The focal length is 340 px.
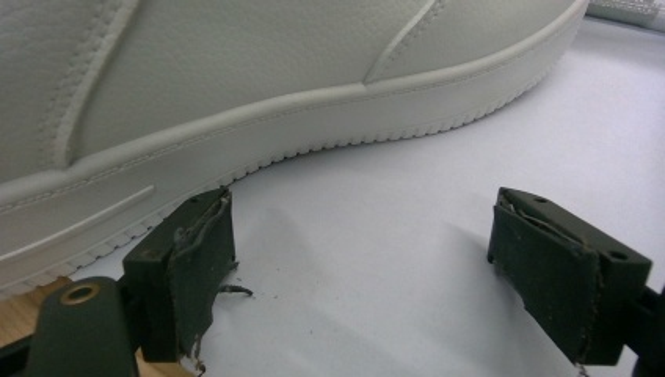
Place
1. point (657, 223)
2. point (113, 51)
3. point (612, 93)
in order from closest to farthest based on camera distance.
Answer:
1. point (113, 51)
2. point (657, 223)
3. point (612, 93)

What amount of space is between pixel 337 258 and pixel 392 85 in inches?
2.24

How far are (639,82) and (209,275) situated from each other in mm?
198

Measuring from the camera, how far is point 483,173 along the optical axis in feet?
0.402

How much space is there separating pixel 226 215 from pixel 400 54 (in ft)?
0.222

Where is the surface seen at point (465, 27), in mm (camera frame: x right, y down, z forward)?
(40, -49, 103)

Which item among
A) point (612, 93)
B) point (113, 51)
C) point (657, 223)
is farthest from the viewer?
point (612, 93)

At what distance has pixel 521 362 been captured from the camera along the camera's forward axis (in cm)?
8.0

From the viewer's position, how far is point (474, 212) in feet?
0.368

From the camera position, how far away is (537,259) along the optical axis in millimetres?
71

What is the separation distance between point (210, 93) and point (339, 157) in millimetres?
54

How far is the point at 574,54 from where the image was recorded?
170 millimetres

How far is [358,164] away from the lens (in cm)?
12.6

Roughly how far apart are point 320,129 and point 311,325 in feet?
0.200

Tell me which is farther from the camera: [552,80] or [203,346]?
[552,80]

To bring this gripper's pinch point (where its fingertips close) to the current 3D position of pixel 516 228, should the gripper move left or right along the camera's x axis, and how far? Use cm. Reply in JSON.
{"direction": "right", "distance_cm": 3.3}

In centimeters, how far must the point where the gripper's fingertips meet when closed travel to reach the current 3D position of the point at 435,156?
3.8

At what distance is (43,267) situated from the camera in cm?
9.5

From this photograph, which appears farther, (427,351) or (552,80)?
(552,80)

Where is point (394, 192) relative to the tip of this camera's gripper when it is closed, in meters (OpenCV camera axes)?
(0.013, -0.005, 0.005)

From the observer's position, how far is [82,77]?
7.2cm

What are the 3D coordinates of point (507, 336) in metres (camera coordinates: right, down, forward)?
(0.045, 0.038, 0.087)

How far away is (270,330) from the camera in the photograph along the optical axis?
0.296ft

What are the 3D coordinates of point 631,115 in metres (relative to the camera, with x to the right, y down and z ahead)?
(0.125, -0.030, 0.141)

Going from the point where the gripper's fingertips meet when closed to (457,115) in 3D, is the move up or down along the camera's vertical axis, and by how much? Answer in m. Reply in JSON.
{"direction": "up", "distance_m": 0.034}

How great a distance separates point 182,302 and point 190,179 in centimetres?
5.0

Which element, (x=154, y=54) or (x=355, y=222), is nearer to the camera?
(x=154, y=54)
